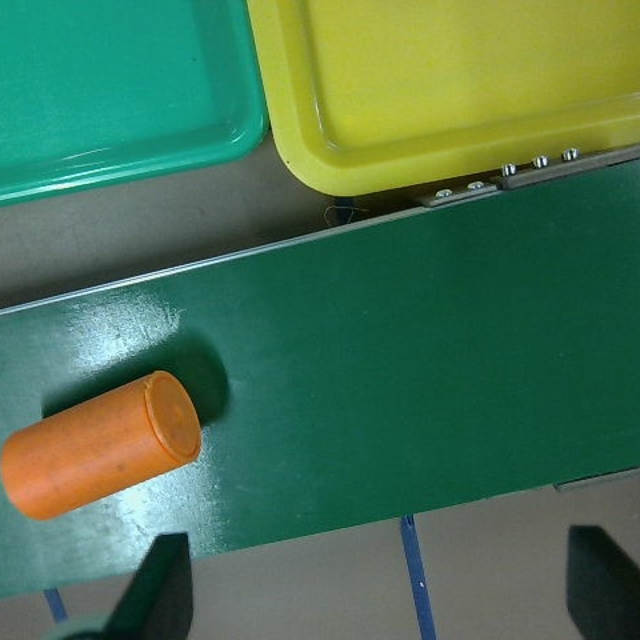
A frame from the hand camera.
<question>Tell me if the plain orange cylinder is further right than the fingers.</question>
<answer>No.</answer>
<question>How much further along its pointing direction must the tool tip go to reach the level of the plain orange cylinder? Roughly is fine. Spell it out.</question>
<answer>One hundred fifteen millimetres.</answer>
